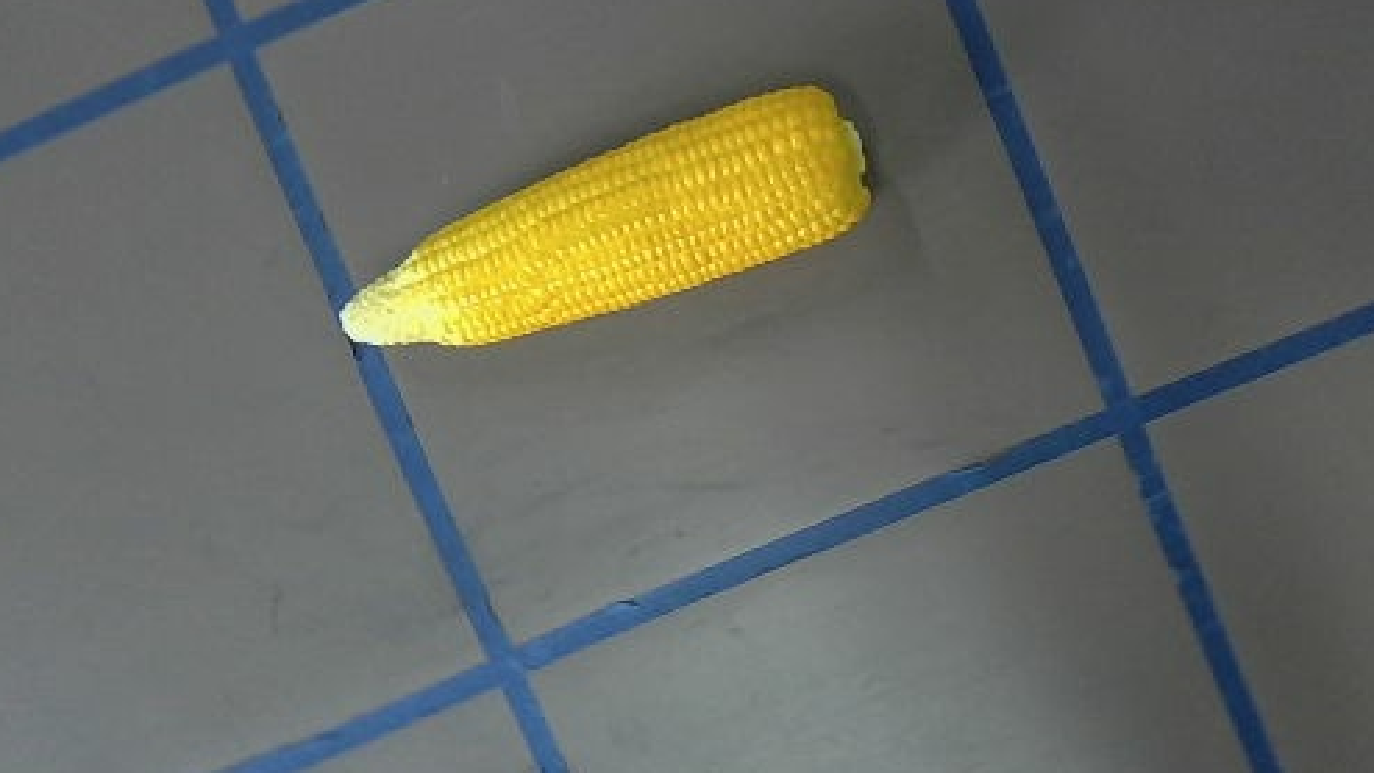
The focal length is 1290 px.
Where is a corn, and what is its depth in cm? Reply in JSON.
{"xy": [621, 226], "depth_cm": 40.9}
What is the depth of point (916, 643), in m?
0.463
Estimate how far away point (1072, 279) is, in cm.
45.1
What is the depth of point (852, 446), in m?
0.458
